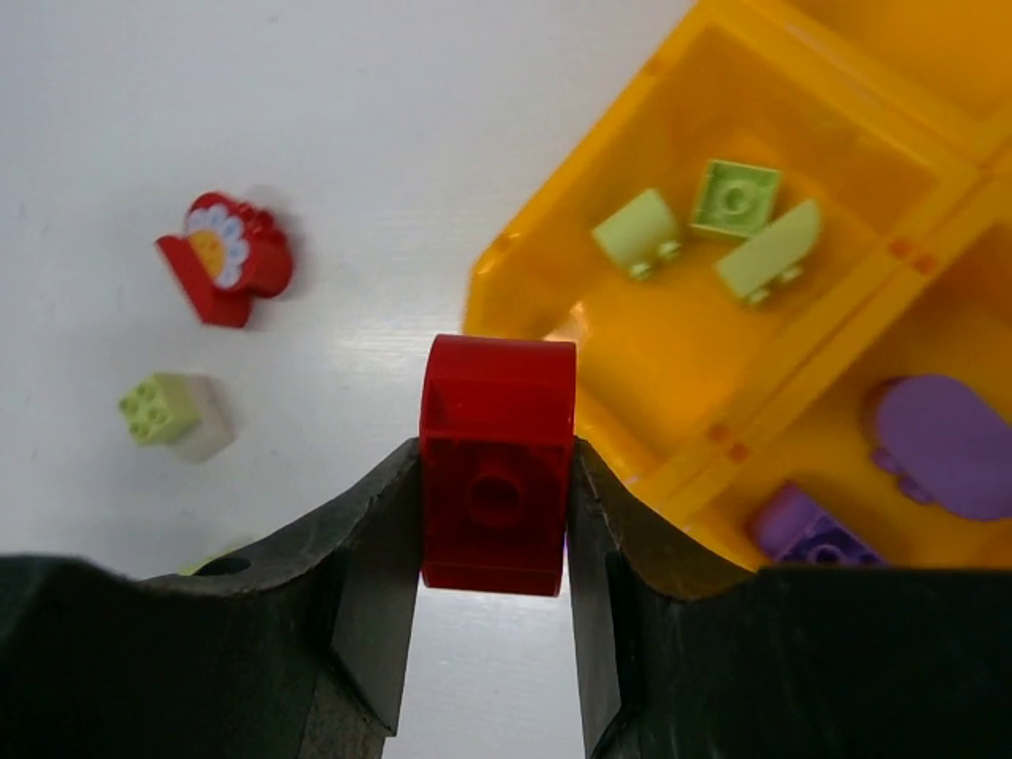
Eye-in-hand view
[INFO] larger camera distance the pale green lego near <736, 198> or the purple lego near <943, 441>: pale green lego
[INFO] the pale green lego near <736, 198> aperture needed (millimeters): 33
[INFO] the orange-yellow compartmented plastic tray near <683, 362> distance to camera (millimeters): 301
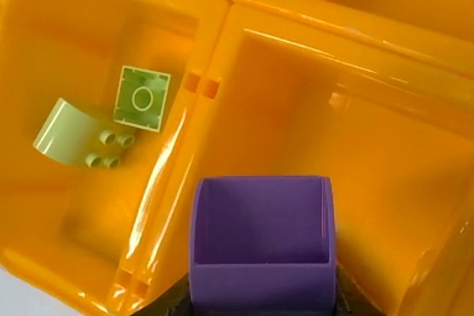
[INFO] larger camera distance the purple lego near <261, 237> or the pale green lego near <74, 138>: pale green lego
